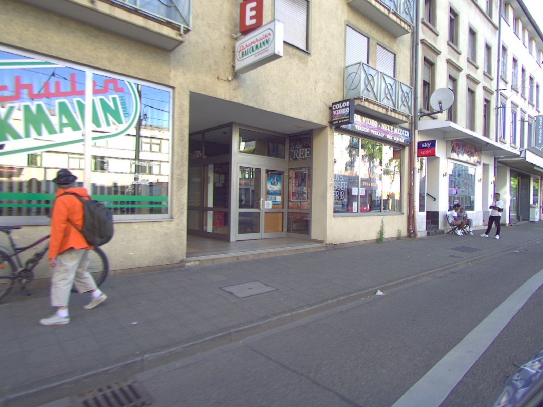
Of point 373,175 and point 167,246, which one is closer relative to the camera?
point 167,246

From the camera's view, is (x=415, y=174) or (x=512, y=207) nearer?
(x=415, y=174)

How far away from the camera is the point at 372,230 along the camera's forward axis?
1056 cm

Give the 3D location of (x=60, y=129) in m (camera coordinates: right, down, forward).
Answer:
(-3.11, -1.05, 4.85)

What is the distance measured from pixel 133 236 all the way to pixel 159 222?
1.61 ft

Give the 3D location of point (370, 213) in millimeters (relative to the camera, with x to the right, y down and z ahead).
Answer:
(3040, 288, 10436)

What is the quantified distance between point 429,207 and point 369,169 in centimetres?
489

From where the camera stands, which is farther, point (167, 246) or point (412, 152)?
point (412, 152)

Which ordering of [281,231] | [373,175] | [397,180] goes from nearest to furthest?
[281,231] → [373,175] → [397,180]

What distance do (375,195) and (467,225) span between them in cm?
711

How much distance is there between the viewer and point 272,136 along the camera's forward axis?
422 inches

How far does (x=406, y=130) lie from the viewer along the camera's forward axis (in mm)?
11585

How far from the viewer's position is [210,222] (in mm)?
10770

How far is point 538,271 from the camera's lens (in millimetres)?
7709

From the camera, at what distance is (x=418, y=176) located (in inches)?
493

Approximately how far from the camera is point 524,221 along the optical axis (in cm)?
2355

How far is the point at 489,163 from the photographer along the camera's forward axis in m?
18.7

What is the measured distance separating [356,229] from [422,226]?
4278 millimetres

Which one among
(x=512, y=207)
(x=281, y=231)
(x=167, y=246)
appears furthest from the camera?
(x=512, y=207)

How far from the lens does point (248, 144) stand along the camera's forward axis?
487 inches

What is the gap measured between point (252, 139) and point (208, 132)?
1594mm

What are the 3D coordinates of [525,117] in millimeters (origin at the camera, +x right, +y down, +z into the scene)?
(17430, -5681, 23634)

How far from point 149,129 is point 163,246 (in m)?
2.10
